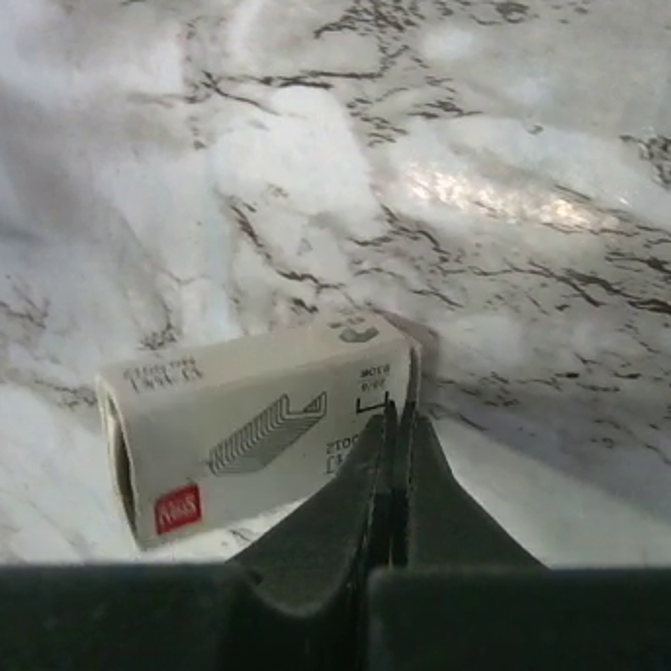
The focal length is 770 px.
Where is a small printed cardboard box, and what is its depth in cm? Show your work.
Position in the image: (229, 431)
Endpoints: (111, 461), (417, 379)
Size in pixels = sqrt((417 - 111)^2 + (461 - 379)^2) = 317 px
Actual size ≈ 5.9 cm
Distance from the camera = focal length * actual size / size in pixels = 770 * 5.9 / 317 = 14.3 cm
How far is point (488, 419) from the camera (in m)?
0.154
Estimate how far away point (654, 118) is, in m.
0.114
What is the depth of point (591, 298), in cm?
13.1
